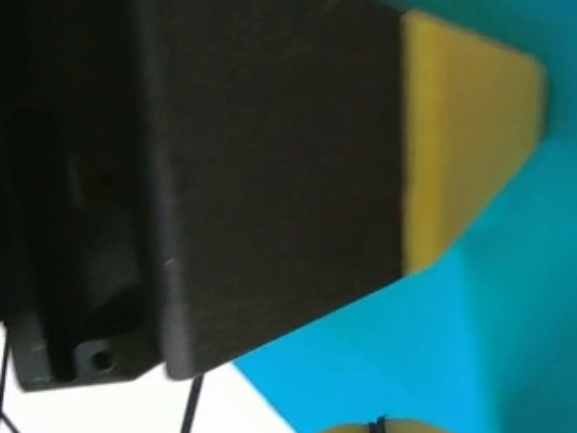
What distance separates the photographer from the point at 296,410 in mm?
165

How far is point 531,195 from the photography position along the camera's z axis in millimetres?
119

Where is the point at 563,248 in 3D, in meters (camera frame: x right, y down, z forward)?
(0.047, 0.005, 0.116)

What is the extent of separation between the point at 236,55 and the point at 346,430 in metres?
0.047

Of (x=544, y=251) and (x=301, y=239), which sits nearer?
(x=301, y=239)

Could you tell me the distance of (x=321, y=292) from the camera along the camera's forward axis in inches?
3.72

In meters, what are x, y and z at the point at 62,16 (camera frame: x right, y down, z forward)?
(-0.026, -0.023, 0.083)

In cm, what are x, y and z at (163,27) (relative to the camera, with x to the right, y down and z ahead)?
(-1.4, -2.1, 8.0)

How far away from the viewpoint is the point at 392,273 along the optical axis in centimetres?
9.5

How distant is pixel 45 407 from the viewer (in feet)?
0.841

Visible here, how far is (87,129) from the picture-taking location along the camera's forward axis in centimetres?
8.8

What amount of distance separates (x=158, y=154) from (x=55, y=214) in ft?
0.065

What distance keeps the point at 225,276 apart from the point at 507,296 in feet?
0.192

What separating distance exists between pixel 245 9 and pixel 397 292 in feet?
0.255

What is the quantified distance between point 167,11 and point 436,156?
0.038m

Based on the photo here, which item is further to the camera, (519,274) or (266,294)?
(519,274)

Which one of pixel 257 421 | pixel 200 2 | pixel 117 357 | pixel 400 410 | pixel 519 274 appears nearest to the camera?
pixel 200 2

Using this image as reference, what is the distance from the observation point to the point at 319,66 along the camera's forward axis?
8.4 centimetres

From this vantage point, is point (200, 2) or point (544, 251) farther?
point (544, 251)

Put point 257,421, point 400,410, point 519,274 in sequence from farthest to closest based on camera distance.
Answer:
point 257,421 > point 400,410 > point 519,274

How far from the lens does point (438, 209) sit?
0.305 ft

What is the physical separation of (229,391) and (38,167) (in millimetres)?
106

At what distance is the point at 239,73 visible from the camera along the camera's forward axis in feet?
0.271
